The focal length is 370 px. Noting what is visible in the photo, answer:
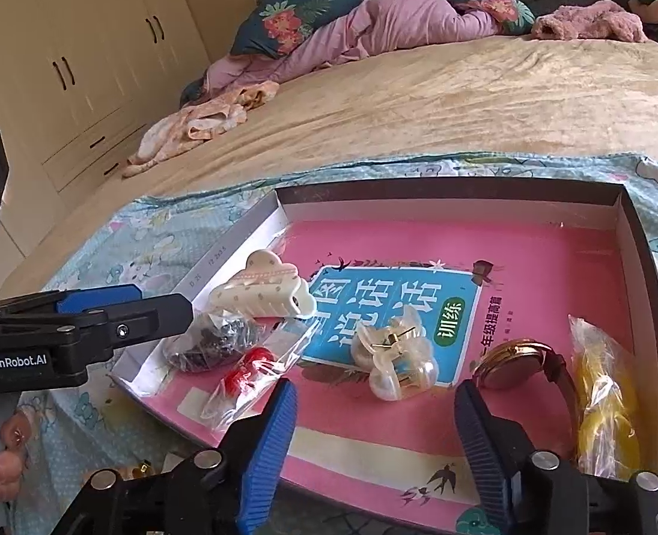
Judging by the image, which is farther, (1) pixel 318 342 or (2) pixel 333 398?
(1) pixel 318 342

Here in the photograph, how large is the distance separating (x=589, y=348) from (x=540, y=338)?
0.162 feet

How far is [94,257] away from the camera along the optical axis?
20.14 inches

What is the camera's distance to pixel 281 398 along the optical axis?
0.105 metres

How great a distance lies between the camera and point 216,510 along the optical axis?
0.061 m

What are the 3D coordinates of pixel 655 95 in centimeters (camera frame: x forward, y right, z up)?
(38.7, 53.4, 31.3)

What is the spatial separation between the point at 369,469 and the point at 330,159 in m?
0.383

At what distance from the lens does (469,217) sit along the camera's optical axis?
0.860ft

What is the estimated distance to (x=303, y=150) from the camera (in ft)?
1.708

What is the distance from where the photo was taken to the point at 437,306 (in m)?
0.207

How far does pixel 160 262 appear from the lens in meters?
0.386

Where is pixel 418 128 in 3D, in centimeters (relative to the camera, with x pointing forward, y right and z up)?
(46.0, 11.5, 18.8)

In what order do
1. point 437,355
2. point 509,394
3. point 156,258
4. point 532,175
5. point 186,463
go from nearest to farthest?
point 186,463, point 509,394, point 437,355, point 532,175, point 156,258

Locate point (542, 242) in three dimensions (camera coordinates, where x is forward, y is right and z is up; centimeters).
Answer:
(22.1, 14.5, 1.9)

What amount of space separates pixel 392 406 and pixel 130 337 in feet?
0.413

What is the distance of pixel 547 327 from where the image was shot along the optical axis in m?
0.170

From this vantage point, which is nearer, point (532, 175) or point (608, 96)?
point (532, 175)

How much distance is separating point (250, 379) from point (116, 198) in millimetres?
852

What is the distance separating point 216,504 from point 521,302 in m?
0.187

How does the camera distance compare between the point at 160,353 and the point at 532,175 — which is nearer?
the point at 160,353

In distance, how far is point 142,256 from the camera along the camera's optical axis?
0.425 meters

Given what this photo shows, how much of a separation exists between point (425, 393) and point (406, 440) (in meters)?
0.027

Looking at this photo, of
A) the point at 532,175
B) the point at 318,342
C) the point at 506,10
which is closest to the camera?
the point at 318,342
